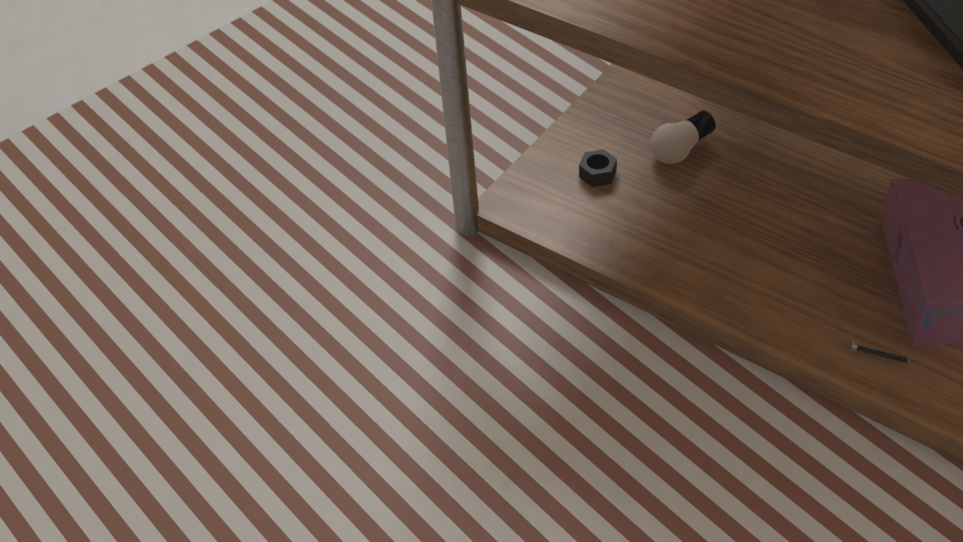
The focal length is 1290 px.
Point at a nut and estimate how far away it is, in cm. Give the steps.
Pixel: (597, 161)
Opposite edges: (578, 168), (616, 168)
Span in the image = 616 - 578 = 38 px
Physical span ≈ 1.8 cm
Depth = focal length · physical span / span in the image = 1290 · 1.8 / 38 = 61.1 cm
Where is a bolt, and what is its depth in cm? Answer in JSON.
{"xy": [877, 352], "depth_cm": 53.1}
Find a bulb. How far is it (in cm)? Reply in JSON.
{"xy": [680, 137], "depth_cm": 60.7}
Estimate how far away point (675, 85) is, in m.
0.472
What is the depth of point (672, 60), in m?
0.466
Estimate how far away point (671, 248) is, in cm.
58.3
